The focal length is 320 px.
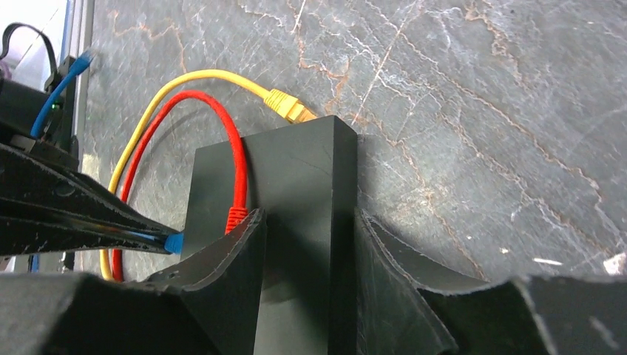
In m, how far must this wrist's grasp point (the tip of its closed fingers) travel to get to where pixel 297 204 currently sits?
0.009

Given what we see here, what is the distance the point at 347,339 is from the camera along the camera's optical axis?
13.0 cm

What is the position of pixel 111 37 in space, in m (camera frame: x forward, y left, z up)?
(0.404, 0.256, 0.180)

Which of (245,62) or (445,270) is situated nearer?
(445,270)

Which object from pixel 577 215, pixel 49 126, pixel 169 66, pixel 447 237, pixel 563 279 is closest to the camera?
pixel 563 279

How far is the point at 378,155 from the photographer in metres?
0.157

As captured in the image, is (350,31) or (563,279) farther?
(350,31)

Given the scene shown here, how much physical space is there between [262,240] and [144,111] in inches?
9.56

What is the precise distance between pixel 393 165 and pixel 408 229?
0.031 meters

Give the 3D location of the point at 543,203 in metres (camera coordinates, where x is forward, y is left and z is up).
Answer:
(0.116, -0.085, -0.009)

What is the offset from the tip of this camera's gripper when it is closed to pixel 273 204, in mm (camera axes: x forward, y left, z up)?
(3, 17, 5)

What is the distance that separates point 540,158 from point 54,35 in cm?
73.7

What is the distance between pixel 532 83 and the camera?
0.127 m

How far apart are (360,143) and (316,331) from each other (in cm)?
9.1

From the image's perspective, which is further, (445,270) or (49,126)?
(49,126)

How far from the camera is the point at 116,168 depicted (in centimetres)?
29.5

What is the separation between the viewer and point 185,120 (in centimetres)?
26.0

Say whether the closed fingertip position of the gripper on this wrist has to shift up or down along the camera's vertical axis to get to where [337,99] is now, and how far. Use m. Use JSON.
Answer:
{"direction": "up", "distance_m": 0.062}

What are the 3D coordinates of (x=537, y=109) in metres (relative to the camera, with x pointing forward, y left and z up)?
(0.124, -0.089, 0.027)

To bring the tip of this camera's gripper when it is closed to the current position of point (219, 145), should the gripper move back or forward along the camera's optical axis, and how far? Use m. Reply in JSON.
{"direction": "forward", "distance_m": 0.036}

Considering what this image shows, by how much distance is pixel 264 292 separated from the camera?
5.61 inches

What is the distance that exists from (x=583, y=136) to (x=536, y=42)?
0.044 m

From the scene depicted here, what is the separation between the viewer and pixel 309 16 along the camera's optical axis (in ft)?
0.686

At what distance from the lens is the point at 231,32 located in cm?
25.5

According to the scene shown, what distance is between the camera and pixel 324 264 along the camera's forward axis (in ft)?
0.424

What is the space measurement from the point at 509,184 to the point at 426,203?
3.2 cm

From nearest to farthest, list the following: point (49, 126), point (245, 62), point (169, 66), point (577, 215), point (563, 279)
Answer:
point (563, 279)
point (577, 215)
point (245, 62)
point (169, 66)
point (49, 126)
